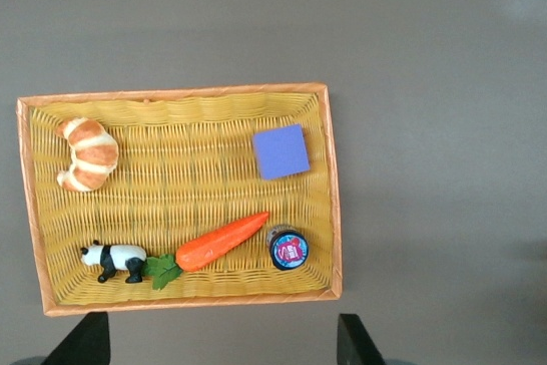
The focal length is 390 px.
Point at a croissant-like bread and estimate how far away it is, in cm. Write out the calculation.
Location: (94, 147)
Opposite edges: (86, 118), (88, 190)
Size in pixels = √((88 - 86)² + (190 - 118)²) = 72 px
Actual size ≈ 9.5 cm
Distance from the camera = focal length × actual size / size in pixels = 390 × 9.5 / 72 = 51.5 cm
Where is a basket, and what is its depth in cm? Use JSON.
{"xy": [185, 179], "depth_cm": 55.4}
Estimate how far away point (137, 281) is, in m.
0.531
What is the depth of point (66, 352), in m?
0.121
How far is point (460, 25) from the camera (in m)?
0.552
